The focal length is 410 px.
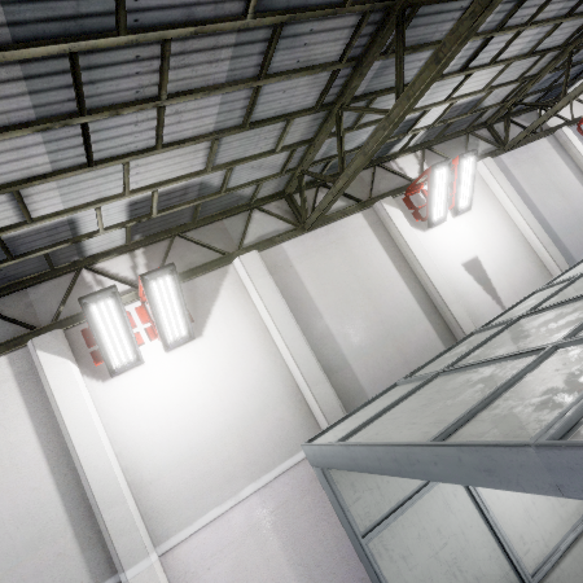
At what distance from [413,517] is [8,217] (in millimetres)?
7055

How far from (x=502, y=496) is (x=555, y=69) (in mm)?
11334

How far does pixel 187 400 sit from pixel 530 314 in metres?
5.89

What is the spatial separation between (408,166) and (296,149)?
15.4 ft

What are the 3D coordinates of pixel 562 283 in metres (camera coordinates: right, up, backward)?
(5.15, 0.19, -8.29)

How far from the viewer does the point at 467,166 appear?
10597mm

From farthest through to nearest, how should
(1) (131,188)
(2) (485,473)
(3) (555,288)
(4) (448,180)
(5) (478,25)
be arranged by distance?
(4) (448,180), (3) (555,288), (1) (131,188), (5) (478,25), (2) (485,473)

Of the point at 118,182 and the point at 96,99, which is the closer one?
the point at 96,99

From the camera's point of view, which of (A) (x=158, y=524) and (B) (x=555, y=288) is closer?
(A) (x=158, y=524)

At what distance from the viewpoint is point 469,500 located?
6532 mm

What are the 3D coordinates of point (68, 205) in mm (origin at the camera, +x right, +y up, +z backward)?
(-3309, 1282, -5862)

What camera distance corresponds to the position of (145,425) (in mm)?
7069

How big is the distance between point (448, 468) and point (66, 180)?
18.1 ft

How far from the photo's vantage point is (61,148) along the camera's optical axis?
4.77 m

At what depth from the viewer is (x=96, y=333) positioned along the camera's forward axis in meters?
6.62

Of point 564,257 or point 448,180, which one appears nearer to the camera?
point 448,180

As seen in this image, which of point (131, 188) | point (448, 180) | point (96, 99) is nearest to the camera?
point (96, 99)

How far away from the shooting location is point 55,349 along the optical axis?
6.74 meters

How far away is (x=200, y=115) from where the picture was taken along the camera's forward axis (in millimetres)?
5594

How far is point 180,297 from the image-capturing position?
7261mm

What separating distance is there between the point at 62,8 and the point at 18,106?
3.81 ft

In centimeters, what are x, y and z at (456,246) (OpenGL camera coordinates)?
(419, 118, -1090)

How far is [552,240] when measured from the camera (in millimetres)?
12216
